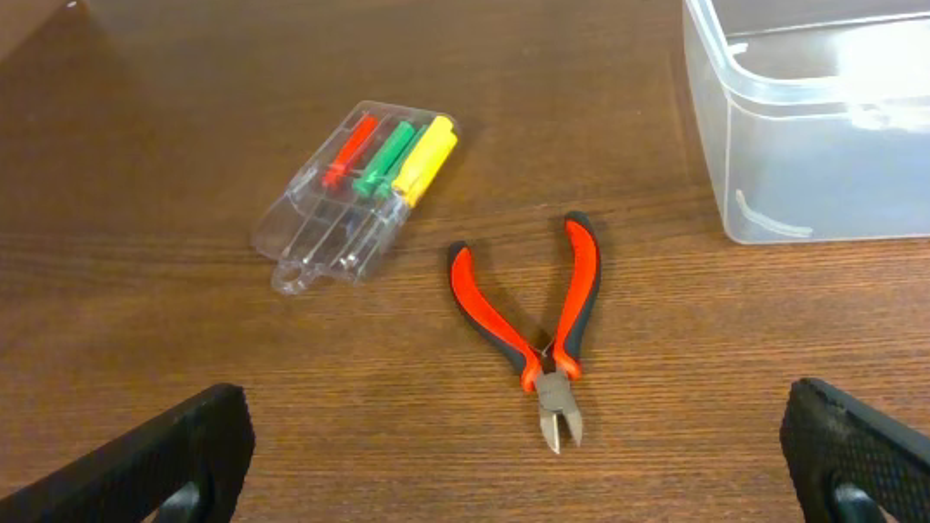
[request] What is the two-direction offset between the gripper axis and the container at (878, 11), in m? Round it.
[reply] right by 0.21 m and up by 0.04 m
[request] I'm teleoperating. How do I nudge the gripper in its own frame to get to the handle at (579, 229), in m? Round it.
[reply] right by 0.03 m, down by 0.05 m and forward by 0.16 m
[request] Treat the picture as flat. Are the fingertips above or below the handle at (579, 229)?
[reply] below
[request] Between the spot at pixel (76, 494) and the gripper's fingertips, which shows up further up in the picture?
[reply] the gripper's fingertips
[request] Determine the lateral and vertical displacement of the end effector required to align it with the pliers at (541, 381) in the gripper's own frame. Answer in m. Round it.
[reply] right by 0.01 m and down by 0.08 m
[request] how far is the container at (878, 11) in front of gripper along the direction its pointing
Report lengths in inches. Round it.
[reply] about 11 in
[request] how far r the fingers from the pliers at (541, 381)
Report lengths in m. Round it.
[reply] about 0.13 m
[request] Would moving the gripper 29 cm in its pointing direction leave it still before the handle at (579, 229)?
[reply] no
